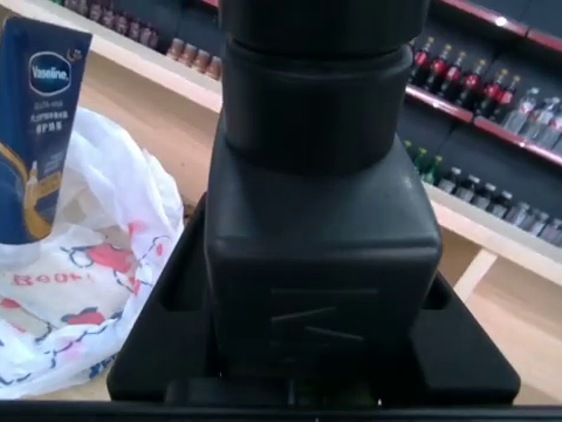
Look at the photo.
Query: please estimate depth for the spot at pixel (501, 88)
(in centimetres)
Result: 158.9
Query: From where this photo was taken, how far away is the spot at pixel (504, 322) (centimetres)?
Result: 48.7
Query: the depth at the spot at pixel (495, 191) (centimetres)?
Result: 164.9
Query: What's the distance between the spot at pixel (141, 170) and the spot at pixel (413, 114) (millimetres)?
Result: 1659
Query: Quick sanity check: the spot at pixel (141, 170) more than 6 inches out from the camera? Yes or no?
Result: Yes.
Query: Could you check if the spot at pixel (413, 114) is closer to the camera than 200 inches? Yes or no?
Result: Yes.
